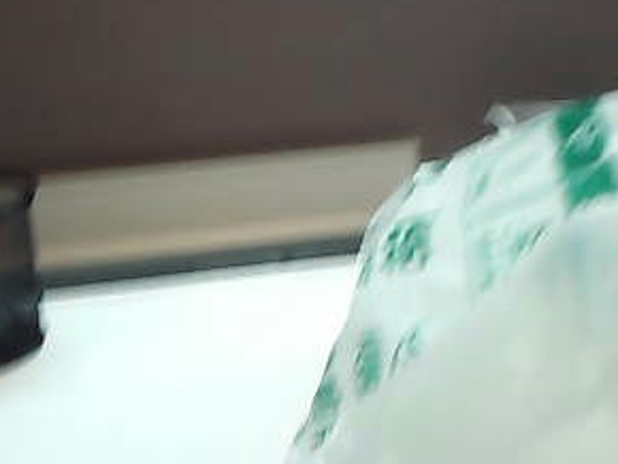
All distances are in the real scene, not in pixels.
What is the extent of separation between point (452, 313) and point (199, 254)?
38.2 cm

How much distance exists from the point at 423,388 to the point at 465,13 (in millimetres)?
536

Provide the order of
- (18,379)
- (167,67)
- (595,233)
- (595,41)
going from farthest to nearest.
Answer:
1. (595,41)
2. (167,67)
3. (18,379)
4. (595,233)

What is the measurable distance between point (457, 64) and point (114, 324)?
36.9cm

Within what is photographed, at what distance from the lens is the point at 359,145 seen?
2.656 feet

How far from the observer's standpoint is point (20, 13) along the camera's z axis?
0.712 meters

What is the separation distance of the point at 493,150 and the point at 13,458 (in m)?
0.284

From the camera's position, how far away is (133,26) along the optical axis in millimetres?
736

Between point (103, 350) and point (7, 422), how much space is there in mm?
87

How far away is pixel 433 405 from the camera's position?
31.6 cm

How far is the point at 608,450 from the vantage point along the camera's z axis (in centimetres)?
31.2

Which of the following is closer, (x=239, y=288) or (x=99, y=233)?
(x=239, y=288)

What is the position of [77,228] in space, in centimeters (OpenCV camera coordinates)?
(-18.1, -0.2, 75.2)

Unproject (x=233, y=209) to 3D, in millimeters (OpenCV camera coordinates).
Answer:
(-61, -18, 775)

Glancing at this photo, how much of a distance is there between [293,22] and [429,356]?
49.0 centimetres

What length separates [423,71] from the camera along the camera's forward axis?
80.6cm

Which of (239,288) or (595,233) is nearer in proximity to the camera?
(595,233)

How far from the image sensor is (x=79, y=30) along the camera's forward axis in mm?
727

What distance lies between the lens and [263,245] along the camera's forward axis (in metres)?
0.753

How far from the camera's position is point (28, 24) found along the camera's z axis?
0.716 metres

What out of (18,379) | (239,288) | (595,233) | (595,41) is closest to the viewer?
(595,233)

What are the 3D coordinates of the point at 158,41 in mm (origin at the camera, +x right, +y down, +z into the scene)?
(-118, -149, 744)

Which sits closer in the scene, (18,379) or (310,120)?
(18,379)
